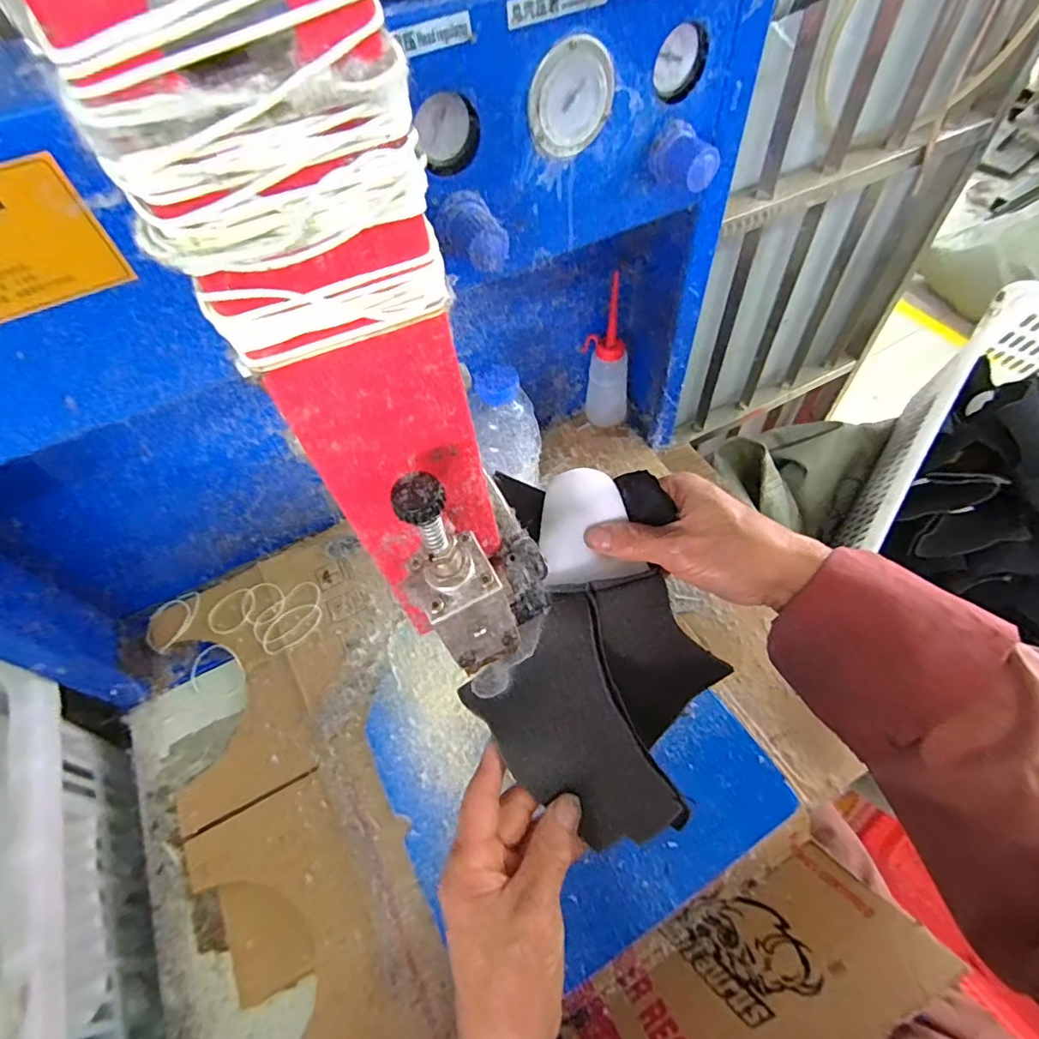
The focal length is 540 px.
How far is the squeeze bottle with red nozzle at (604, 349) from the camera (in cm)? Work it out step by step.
Opposite edges: (614, 271), (620, 425)
Physical size ~ 18.2 cm
Apparent size = sqrt((620 - 614)**2 + (425 - 271)**2) = 154 px
Distance from the camera = focal length * physical size / apparent size = 540 * 18.2 / 154 = 63.8 cm
